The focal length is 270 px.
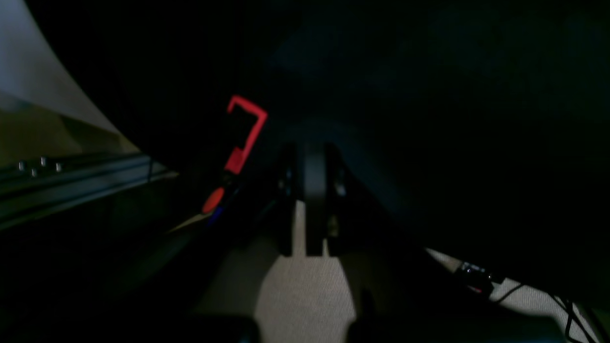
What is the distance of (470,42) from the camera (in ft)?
0.485

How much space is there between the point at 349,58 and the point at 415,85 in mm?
45

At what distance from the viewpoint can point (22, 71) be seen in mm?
277

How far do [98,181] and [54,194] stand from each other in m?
0.066

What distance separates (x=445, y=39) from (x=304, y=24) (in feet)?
0.282

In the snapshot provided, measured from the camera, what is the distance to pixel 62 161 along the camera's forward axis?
42.8cm

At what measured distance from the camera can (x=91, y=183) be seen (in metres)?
0.456

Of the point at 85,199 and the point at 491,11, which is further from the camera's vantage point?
the point at 85,199

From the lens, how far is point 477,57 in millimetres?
149

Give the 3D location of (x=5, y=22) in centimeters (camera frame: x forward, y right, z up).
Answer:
(27.0, -31.0, 15.4)

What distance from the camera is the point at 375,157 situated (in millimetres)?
180

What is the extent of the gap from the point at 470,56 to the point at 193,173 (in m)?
0.187

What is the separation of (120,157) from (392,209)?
532 millimetres

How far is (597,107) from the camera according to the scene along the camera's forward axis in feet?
0.454

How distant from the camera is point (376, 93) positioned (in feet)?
0.559

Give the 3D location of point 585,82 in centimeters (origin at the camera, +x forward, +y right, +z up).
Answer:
(13.7, 14.8, 4.7)

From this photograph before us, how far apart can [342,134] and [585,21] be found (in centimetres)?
13.8

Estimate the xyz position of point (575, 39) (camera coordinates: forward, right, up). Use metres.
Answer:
(0.134, 0.140, 0.068)

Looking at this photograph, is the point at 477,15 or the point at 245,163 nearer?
the point at 477,15

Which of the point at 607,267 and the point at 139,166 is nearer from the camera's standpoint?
the point at 607,267

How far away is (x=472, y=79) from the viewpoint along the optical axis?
0.152m

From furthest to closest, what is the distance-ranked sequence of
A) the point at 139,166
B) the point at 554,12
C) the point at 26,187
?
the point at 139,166, the point at 26,187, the point at 554,12

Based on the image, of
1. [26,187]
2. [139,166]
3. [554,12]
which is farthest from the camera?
[139,166]
